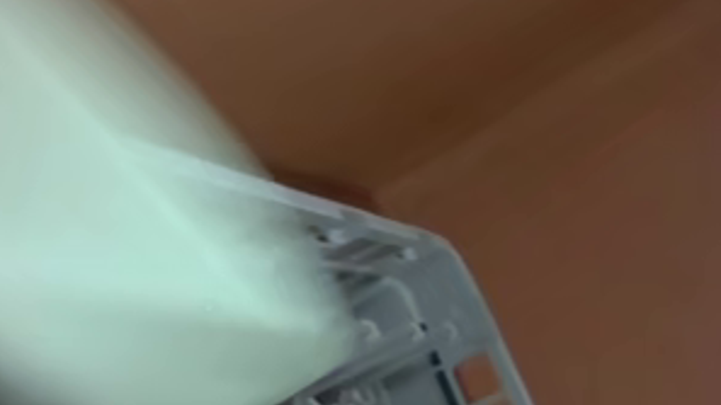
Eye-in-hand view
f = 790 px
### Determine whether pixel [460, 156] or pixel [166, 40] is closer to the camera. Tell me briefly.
Pixel [166, 40] is nearer.

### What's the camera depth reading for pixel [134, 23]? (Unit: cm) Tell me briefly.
36.8 cm.

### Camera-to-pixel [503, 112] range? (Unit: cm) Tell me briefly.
67.7 cm.

